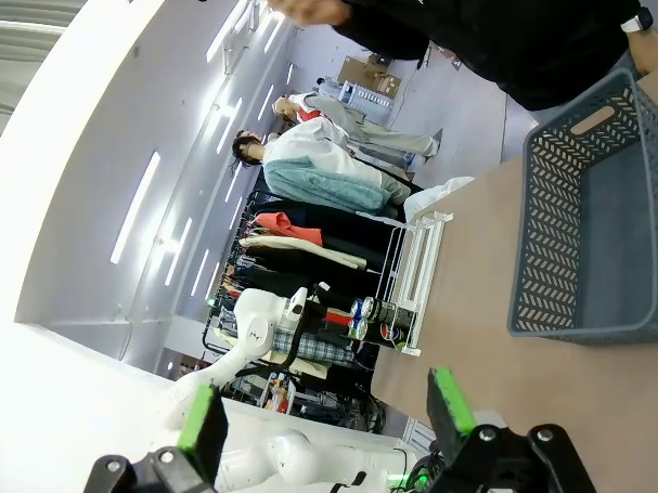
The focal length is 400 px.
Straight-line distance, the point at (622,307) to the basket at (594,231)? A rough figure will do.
~122 millimeters
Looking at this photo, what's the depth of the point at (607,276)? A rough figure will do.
418 millimeters from the camera.
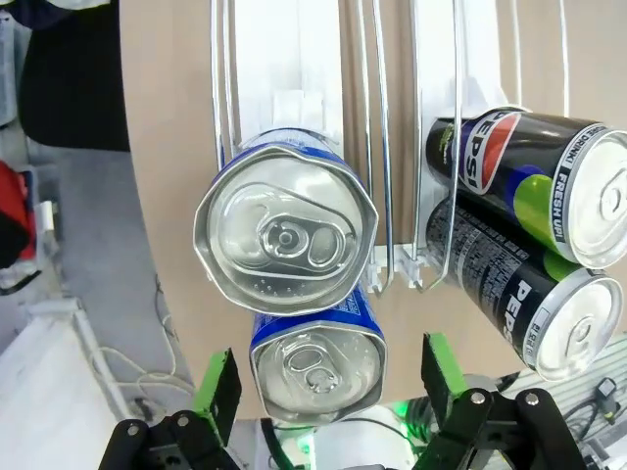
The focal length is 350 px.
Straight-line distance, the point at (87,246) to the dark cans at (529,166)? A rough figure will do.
~1408 millimeters
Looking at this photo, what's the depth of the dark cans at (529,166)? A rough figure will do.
117 millimeters from the camera.
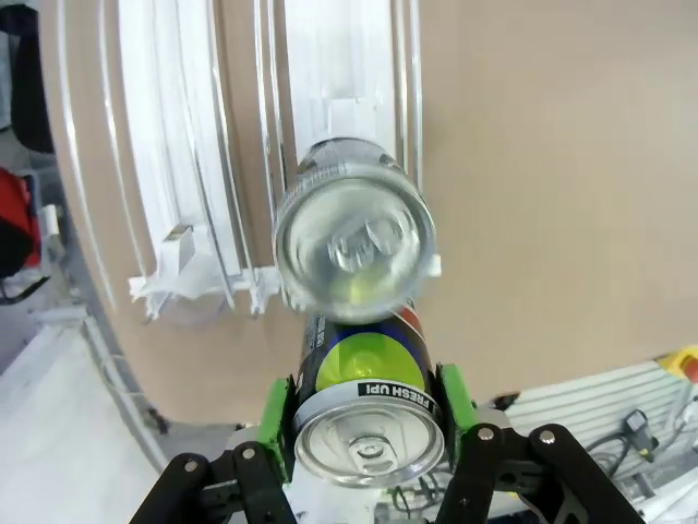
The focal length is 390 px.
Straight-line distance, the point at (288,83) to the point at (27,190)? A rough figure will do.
~1265 millimeters
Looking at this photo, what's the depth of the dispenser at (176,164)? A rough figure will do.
243 millimeters from the camera.
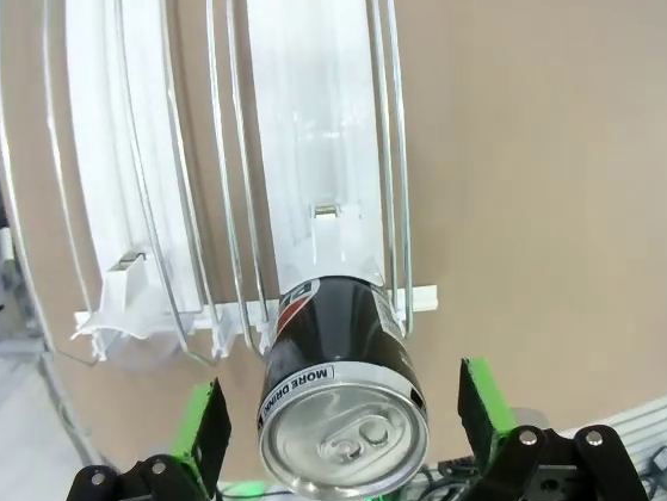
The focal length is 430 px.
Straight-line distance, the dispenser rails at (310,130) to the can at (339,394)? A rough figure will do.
~156 millimeters
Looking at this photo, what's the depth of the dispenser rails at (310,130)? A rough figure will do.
231 millimeters from the camera.
